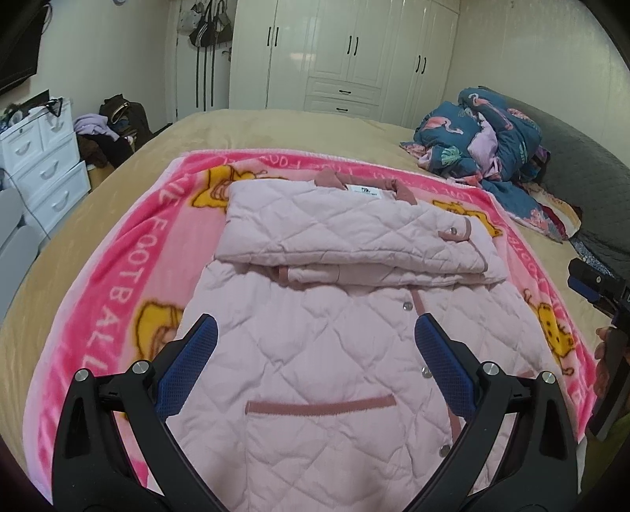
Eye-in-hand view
Estimate how far from the lens the bed at pixel (276,130) is. Roughly 987 millimeters.
Between the pink blanket at pixel (130,252) and the pink quilted jacket at pixel (315,339), which is at greater depth? The pink blanket, by depth.
Can you tell how much farther the camera is from the point at (428,125) than from the point at (273,307)? The point at (428,125) sits 708 millimeters further back.
What distance separates the point at (392,93) from the camera? Depth: 2193 millimeters.
Is the distance from the camera to the point at (295,116) greater than the distance to the point at (317,436)? (yes/no) Yes
Estimate, in the real 3D scene, the distance from the point at (273,307) to the point at (271,101). I get 2513 millimeters.
Farther one, the point at (271,101) or the point at (386,334)? The point at (271,101) is the more distant one.
